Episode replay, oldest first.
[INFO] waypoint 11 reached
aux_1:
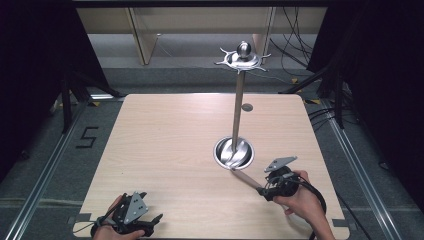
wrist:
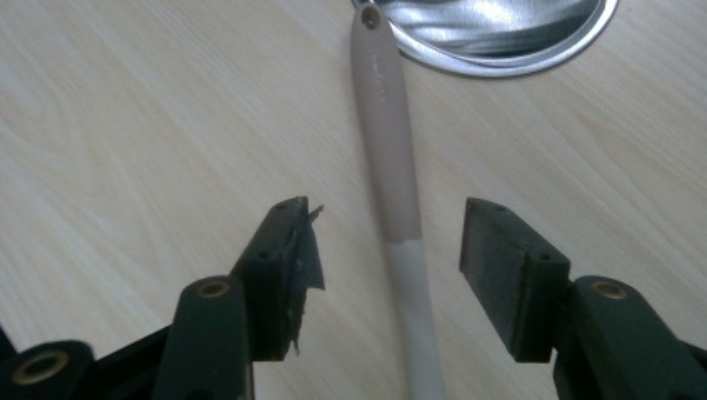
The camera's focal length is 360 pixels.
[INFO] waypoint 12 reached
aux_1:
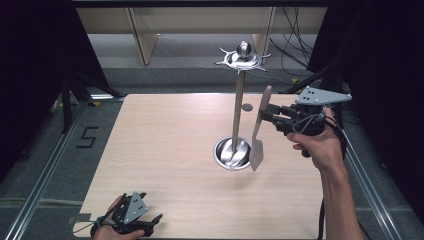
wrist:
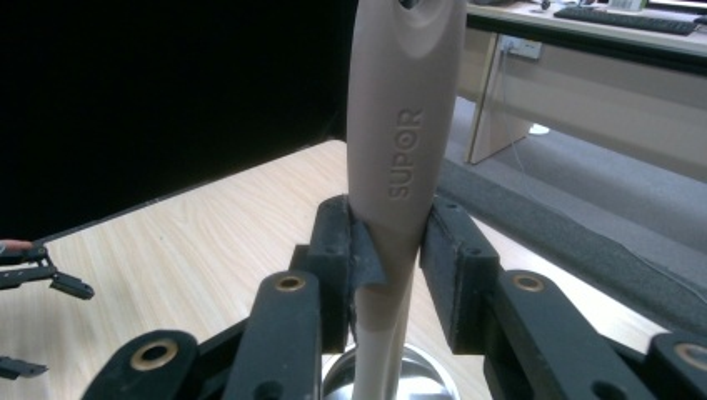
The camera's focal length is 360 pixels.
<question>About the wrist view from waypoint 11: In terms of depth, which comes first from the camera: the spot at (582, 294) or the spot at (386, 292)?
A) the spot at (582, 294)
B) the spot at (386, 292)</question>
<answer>A</answer>
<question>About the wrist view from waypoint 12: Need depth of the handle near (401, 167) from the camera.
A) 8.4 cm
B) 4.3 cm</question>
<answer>A</answer>
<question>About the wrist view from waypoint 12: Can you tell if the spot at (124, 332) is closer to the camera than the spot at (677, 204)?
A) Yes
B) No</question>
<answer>A</answer>
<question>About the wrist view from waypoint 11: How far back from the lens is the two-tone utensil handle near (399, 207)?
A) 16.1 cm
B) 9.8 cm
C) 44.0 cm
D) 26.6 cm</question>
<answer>A</answer>
